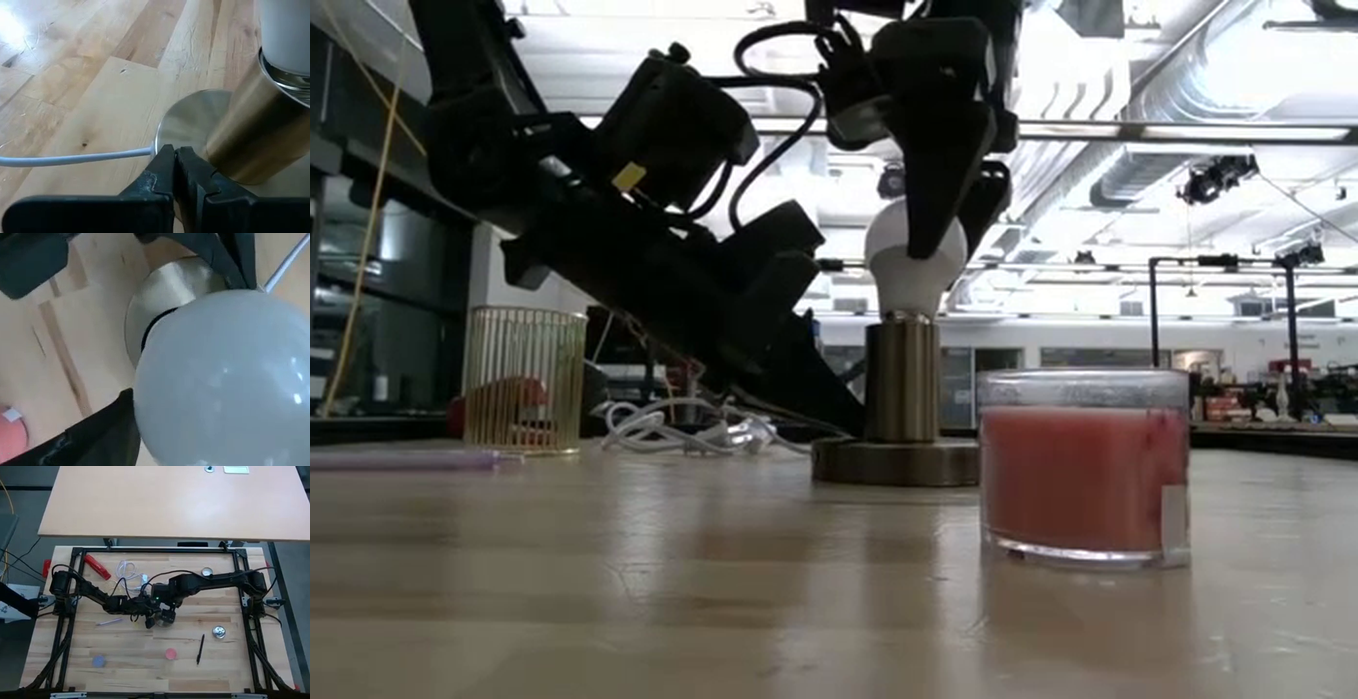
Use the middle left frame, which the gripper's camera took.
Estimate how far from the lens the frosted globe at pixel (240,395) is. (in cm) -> Roughly 7.8 cm.
